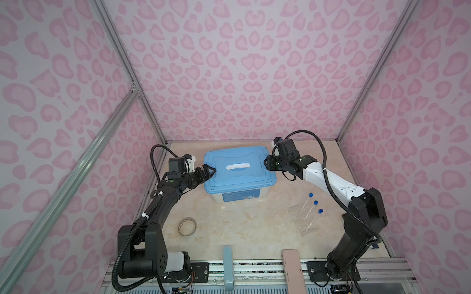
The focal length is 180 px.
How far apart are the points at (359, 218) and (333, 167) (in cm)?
72.7
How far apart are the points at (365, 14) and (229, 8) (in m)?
0.550
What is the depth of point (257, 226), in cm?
87.4
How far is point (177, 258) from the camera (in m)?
0.615
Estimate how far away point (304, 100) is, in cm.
104.5
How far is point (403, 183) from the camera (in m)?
0.792
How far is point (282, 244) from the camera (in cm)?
82.4
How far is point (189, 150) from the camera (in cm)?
119.5
